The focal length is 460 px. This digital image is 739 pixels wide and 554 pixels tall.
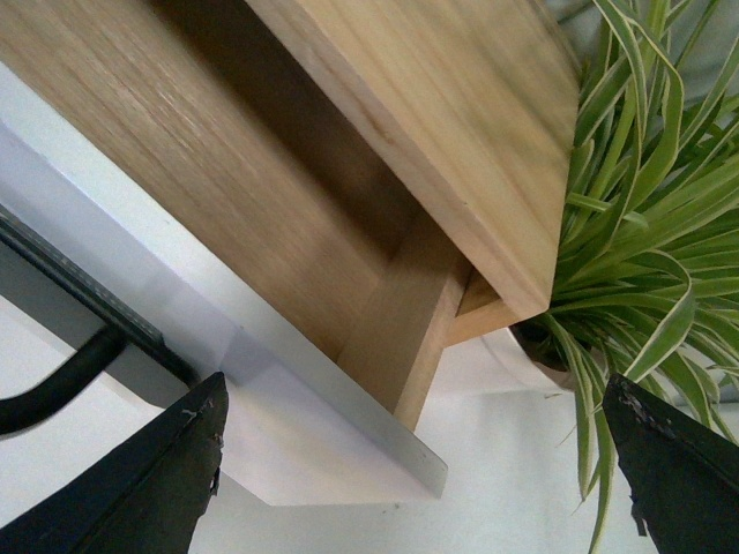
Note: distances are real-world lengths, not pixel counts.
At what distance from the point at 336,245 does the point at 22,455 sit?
0.572 feet

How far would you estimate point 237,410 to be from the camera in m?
0.112

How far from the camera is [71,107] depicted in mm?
151

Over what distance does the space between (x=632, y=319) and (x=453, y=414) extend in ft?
0.656

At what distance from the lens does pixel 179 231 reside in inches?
3.33

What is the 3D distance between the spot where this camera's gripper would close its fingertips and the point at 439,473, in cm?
2.9

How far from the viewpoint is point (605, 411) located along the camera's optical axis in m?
0.101

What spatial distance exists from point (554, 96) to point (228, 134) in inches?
6.61

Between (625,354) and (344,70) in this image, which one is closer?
(344,70)

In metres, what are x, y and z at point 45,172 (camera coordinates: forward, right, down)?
(0.076, -0.054, -0.018)

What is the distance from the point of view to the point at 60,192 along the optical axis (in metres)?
0.078

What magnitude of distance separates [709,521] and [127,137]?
187 mm

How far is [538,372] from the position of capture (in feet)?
0.918

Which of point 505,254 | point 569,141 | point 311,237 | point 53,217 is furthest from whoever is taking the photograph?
point 569,141

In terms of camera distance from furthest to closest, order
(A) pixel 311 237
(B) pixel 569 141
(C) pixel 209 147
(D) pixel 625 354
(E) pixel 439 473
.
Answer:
(D) pixel 625 354
(B) pixel 569 141
(A) pixel 311 237
(C) pixel 209 147
(E) pixel 439 473

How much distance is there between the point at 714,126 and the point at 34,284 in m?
0.332

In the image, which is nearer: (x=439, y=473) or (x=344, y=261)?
(x=439, y=473)

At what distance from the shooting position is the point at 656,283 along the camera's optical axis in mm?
254

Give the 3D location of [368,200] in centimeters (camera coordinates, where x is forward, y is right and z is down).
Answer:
(23.6, -0.1, -4.2)

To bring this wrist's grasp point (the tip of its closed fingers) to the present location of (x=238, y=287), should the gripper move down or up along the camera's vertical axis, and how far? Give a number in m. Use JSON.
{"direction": "up", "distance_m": 0.021}

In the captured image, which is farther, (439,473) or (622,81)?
(622,81)

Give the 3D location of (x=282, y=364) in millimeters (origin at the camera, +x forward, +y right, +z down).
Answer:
(92, -17, 16)

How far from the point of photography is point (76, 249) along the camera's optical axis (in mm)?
87

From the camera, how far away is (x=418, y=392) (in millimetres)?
139

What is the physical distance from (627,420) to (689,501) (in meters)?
0.018

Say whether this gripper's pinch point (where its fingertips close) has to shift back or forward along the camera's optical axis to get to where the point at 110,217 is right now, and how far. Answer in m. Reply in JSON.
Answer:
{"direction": "back", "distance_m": 0.023}

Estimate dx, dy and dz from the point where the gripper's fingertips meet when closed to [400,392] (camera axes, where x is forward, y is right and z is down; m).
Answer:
(0.033, 0.001, 0.010)
